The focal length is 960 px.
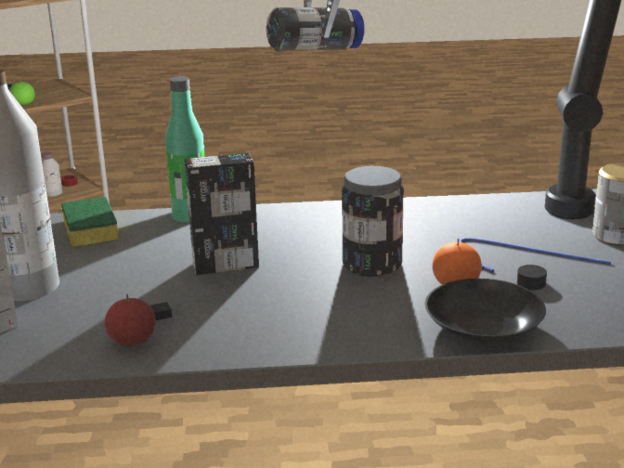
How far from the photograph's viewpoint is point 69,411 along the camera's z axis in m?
2.36

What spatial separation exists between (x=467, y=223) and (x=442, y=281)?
24.9 centimetres

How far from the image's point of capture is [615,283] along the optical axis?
1.34 meters

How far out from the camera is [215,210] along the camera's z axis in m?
1.36

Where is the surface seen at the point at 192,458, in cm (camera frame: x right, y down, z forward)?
(-27.1, 50.9, 218.0)

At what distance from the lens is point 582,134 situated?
149.6cm

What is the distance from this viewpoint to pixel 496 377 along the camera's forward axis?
8.029ft

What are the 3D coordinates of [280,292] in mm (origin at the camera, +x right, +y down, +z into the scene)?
(-43, 81, 1338)

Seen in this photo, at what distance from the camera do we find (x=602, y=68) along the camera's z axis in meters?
1.46

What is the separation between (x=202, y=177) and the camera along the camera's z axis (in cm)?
133.3

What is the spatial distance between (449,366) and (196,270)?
1.352ft

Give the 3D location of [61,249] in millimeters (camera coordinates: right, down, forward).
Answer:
(-384, 24, 1482)

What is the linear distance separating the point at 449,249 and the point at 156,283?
0.42 meters

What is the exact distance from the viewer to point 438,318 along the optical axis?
4.039 ft

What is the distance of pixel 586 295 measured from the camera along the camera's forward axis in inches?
51.46

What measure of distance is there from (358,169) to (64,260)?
18.25 inches

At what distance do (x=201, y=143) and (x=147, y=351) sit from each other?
43.9 cm

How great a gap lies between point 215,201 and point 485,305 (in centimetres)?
40.1
